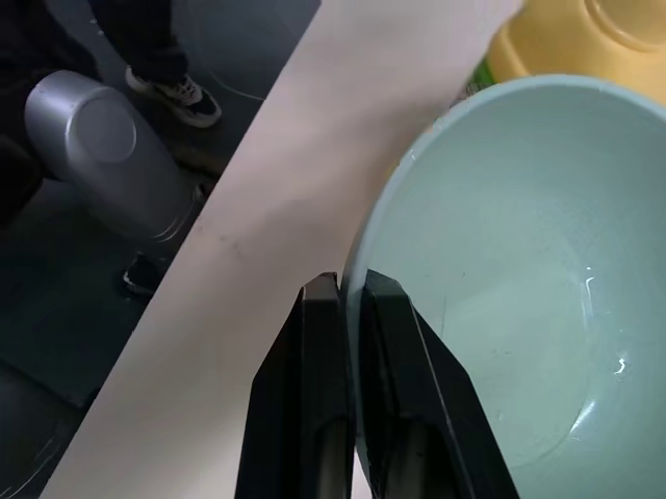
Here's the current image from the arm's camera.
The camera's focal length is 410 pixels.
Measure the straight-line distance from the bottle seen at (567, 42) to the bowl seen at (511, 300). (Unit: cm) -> 9.5 cm
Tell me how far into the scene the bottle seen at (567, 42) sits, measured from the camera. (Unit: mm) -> 146 mm
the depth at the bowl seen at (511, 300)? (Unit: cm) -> 13.9 cm
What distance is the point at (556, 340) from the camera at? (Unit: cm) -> 14.1 cm
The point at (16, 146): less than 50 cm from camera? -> Yep
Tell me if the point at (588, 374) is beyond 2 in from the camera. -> Yep
